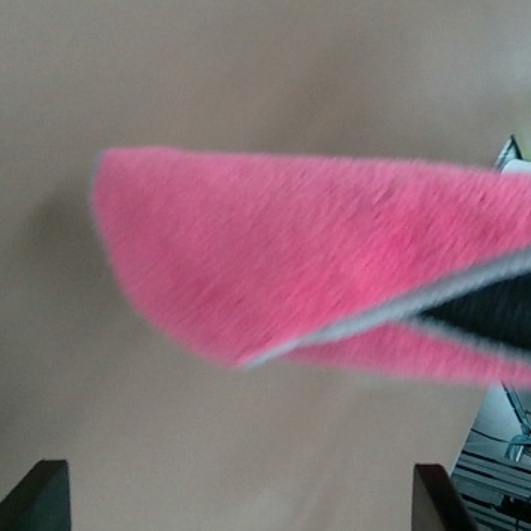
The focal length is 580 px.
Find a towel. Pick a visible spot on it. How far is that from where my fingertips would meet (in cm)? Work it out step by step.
Where the fingertips would meet: pixel (244, 475), depth ≈ 16.4 cm
Towel: pixel (398, 266), depth ≈ 22.7 cm
Forward = object depth − fingertip depth = 22.7 − 16.4 = 6.3 cm
Right of the fingertips ≈ 5.6 cm
Down from the fingertips ≈ -5.8 cm
Distance = √(forward² + right² + down²) = √(6.3² + 5.6² + (-5.8)²) = 10.2 cm
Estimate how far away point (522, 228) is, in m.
0.220
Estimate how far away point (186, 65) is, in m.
0.497
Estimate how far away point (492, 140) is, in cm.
91.6
